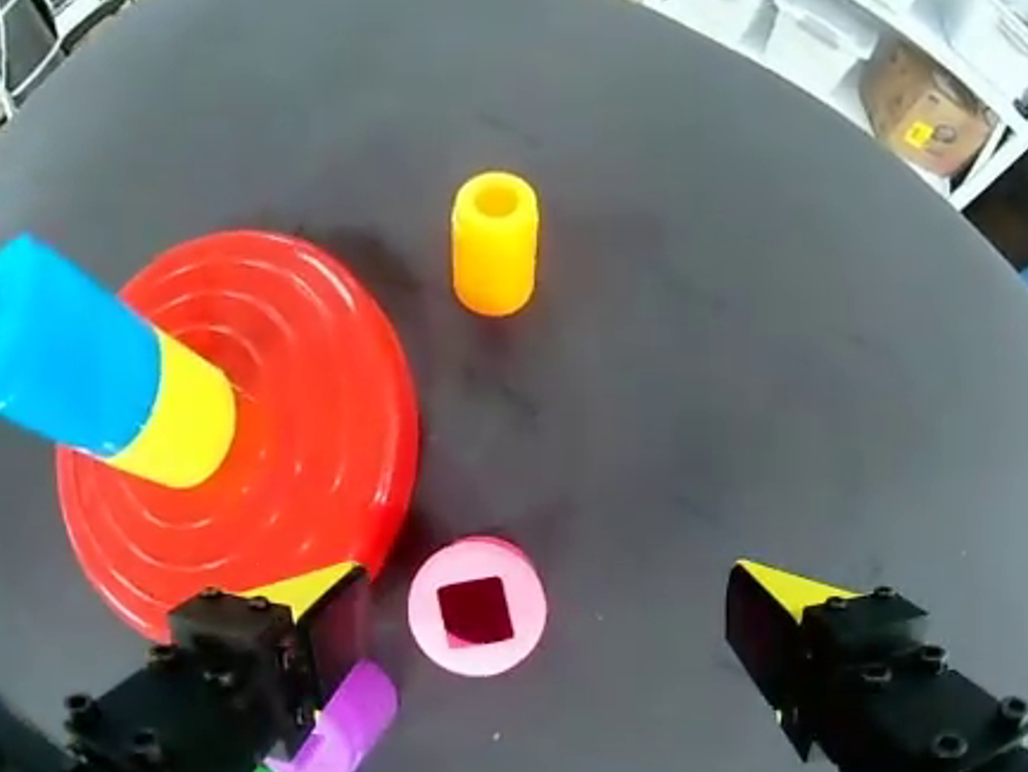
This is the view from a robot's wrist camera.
Prompt: Does the purple cylinder at (357, 713) need to move down or up in the image so that it reaches the pink cylinder at (480, 595)?
Response: up

Prompt: Would the orange cylinder at (495, 214) be narrow enough to fit between fingers spread 0.056 meters apart?
Response: yes

Prompt: Which direction in the image, down or up, should the purple cylinder at (357, 713) be moved toward the orange cylinder at (495, 214)?
Response: up

Prompt: Which way should someone move the purple cylinder at (357, 713) so it appears centred left-to-right in the photo, with the camera unchanged?
Response: right

